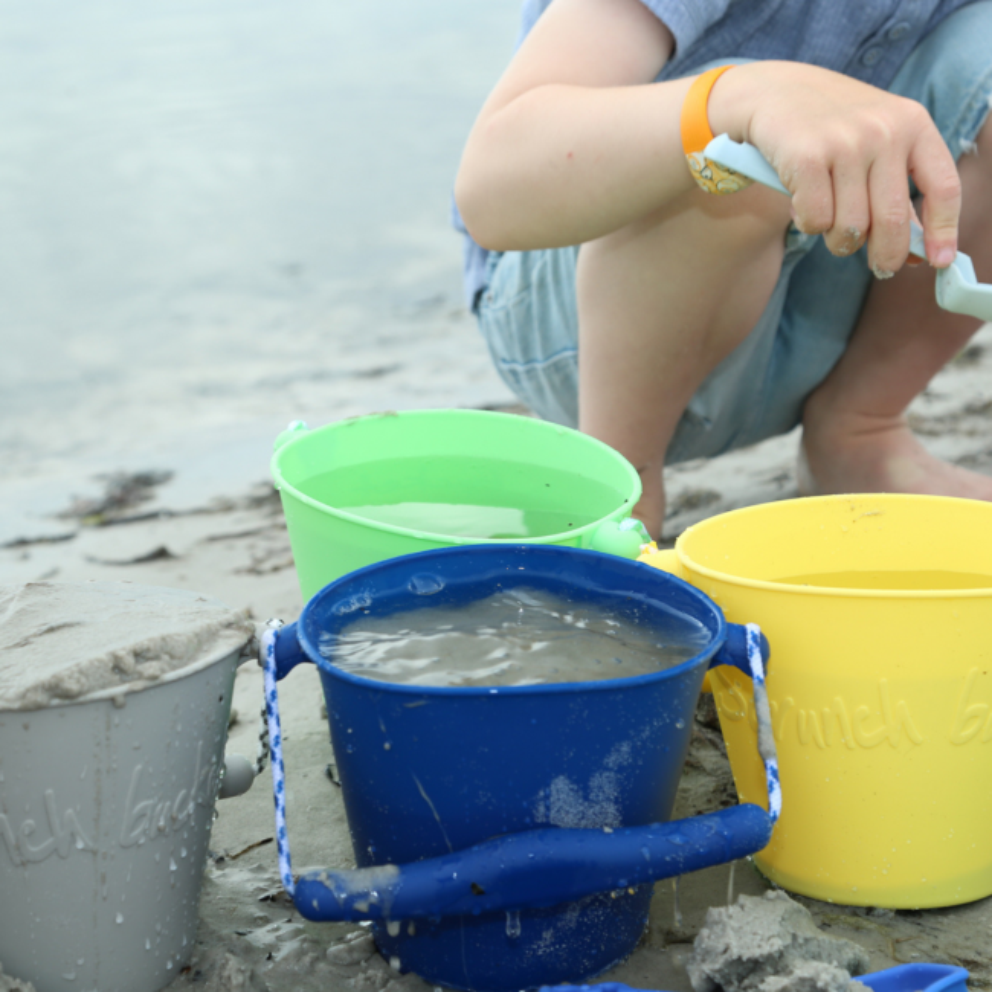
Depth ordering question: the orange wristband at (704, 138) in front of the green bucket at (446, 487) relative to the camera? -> Yes.
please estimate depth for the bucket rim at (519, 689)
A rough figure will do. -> Close to 52 centimetres.
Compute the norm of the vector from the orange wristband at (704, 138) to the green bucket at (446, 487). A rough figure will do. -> 22 centimetres or so.
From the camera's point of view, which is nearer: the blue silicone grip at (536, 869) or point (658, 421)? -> The blue silicone grip at (536, 869) is in front.
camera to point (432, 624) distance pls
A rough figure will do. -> I'd estimate 60 centimetres.
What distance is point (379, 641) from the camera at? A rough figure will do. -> 58 centimetres from the camera.
